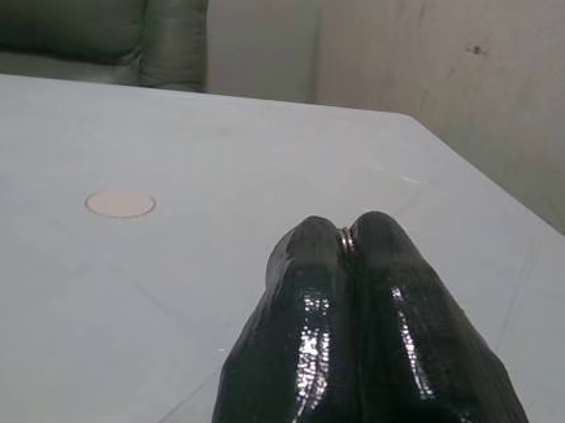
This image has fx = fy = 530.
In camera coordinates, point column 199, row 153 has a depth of 52.3 centimeters.
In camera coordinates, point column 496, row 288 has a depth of 35.0 centimeters.
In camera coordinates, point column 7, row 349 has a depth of 24.0 centimeters.
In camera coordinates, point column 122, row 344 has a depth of 25.3 centimeters.
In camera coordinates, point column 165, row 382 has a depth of 23.4 centimeters.
